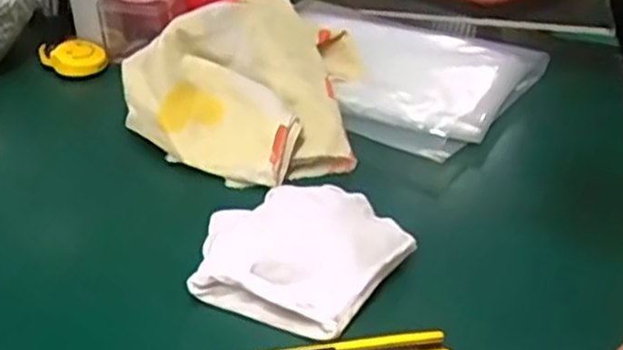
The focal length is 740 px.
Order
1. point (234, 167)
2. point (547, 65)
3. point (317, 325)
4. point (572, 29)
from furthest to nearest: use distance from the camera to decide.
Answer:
1. point (572, 29)
2. point (547, 65)
3. point (234, 167)
4. point (317, 325)

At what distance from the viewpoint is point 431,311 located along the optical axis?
51.3 centimetres

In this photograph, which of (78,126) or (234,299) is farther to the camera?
(78,126)

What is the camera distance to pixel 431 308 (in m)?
0.513

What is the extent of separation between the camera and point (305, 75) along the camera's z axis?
52.8 centimetres

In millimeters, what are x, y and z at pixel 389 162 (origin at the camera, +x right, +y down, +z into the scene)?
(54, -8, 503)

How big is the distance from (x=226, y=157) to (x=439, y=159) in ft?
0.471

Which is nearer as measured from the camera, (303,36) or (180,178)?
(180,178)

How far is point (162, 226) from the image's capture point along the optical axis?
1.708ft

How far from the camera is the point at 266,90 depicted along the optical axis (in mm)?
515

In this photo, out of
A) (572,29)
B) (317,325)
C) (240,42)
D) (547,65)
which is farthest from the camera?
(572,29)

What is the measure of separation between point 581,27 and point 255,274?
0.457m

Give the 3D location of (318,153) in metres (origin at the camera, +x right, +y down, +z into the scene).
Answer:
(0.005, -0.014, 0.489)

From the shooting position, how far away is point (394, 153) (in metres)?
0.505

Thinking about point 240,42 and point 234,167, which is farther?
point 240,42

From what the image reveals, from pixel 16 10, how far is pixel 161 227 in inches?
9.23

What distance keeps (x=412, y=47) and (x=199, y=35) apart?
18.8cm

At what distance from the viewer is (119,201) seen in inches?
21.56

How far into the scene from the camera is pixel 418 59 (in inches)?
24.30

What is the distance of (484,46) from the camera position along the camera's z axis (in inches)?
24.28

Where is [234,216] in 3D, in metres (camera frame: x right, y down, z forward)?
(-0.046, 0.025, 0.439)

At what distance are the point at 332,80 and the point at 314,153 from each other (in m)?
0.097

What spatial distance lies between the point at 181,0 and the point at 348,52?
174mm
